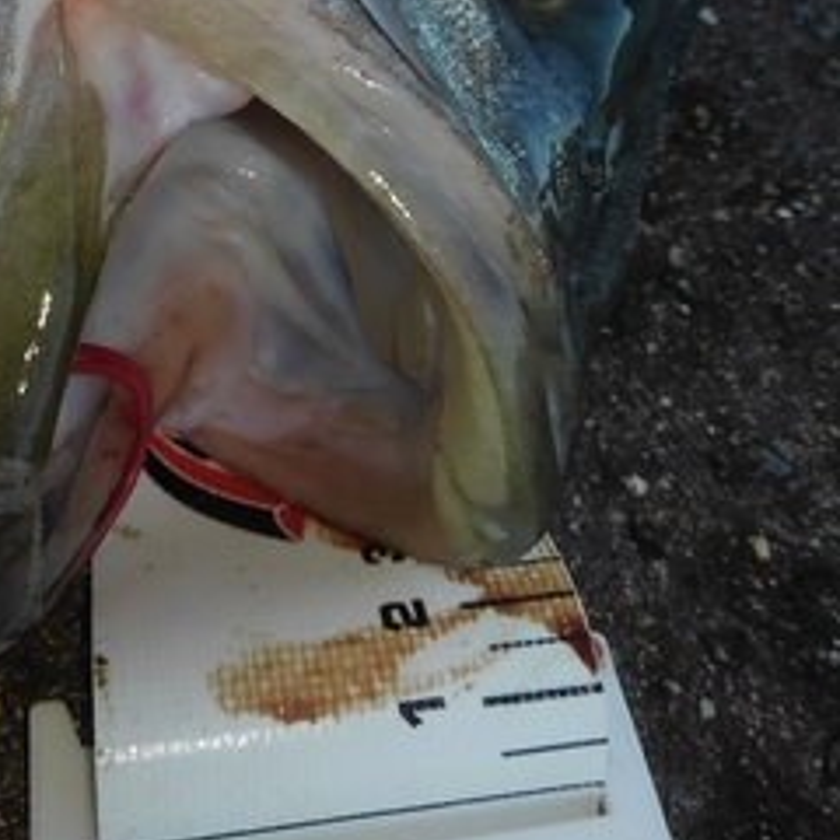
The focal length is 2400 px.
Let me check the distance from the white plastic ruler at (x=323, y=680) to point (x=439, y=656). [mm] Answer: 12 millimetres
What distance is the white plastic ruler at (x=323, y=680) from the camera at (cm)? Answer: 23.0 centimetres
